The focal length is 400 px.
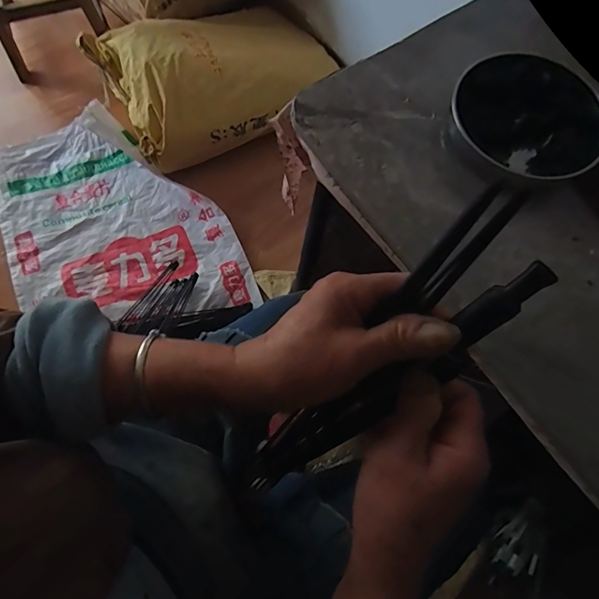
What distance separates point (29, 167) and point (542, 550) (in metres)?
1.78

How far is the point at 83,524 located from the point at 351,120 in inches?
15.49

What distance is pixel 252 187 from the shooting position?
1298 millimetres

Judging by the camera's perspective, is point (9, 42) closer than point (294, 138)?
No

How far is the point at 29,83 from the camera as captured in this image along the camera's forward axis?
1430 mm

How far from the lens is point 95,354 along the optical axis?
0.23 meters

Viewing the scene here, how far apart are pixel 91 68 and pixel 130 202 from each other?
571mm

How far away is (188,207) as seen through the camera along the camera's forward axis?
49.08 inches

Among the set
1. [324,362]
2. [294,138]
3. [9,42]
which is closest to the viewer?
[324,362]

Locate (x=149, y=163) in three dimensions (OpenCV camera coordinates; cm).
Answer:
(-44.4, -39.7, 117.7)

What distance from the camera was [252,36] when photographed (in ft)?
4.22

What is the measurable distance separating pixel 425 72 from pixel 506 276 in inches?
9.44

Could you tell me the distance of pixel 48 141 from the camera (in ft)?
4.24

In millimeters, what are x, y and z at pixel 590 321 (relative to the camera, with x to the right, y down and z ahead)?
(248, 20, 362)

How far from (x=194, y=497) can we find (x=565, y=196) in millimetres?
443

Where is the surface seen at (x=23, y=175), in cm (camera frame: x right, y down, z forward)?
(-88.3, -39.6, 125.5)

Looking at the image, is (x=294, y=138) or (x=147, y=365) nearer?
(x=147, y=365)

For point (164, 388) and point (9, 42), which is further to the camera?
point (9, 42)

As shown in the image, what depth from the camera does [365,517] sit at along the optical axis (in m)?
0.22

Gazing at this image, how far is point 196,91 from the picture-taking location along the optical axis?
1.15 metres

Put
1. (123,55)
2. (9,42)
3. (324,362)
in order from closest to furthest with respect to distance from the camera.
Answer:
1. (324,362)
2. (123,55)
3. (9,42)

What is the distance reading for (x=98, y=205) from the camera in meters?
1.23

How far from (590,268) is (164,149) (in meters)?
1.12
